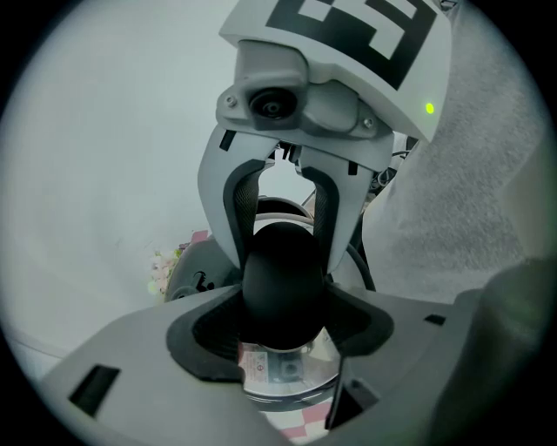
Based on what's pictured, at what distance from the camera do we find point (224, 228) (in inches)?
4.17

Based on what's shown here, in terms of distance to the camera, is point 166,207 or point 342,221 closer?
point 342,221

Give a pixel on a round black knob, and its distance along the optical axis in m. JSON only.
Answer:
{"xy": [281, 287], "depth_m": 0.080}

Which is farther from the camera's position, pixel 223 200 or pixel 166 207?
pixel 166 207

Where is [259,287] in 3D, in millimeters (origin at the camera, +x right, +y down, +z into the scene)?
(-13, 43, 80)

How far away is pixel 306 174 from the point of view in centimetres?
9.2

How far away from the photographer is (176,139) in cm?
34.6

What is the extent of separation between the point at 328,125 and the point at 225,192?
0.08 metres

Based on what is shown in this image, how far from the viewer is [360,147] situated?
75mm

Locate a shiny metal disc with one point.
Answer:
[283,377]

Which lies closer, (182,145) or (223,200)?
(223,200)

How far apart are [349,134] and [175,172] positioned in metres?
0.56

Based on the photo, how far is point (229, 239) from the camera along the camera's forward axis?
4.30 inches

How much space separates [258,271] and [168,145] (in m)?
0.53

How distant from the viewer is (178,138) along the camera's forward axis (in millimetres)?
351

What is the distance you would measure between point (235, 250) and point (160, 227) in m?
0.54

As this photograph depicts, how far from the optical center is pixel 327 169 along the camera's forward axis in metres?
0.09

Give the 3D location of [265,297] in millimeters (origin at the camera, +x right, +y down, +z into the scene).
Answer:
(-9, 48, 76)

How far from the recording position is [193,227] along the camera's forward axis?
1.841ft
